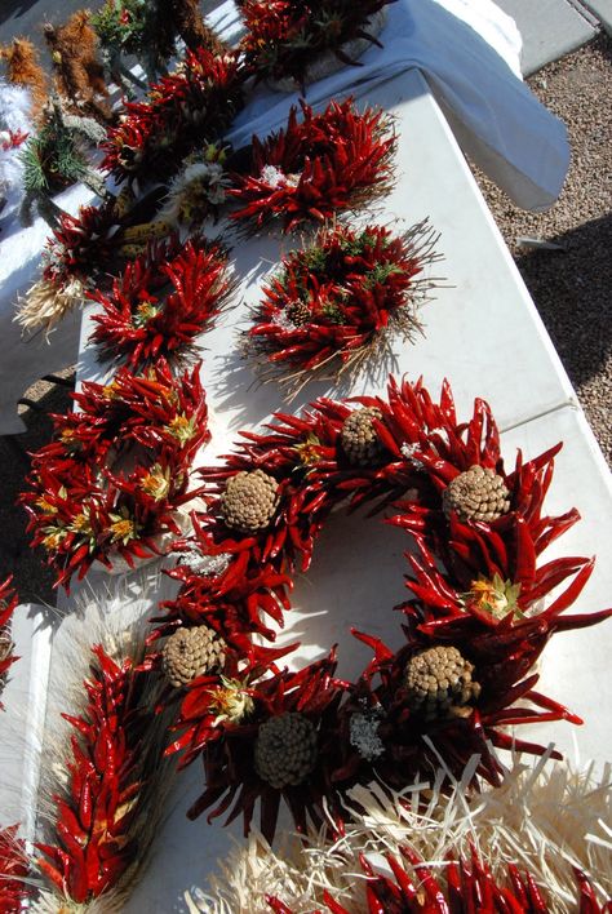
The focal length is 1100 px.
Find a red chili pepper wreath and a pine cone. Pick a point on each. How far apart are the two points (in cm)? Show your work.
Red chili pepper wreath: at (115, 470), depth ≈ 131.9 cm
Pine cone: at (440, 683), depth ≈ 87.3 cm
Offset in the image plane ≈ 37.5 cm
Depth offset = 131.9 - 87.3 = 44.6 cm
Straight-line distance = √(offset in the image plane² + depth offset²) = √(37.5² + 44.6²) = 58.3 cm
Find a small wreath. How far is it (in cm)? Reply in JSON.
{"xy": [439, 612], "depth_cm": 91.3}
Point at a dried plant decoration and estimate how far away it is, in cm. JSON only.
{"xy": [103, 761], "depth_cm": 102.9}
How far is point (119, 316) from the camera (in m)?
1.396
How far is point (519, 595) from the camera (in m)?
0.909
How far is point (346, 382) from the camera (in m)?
1.198
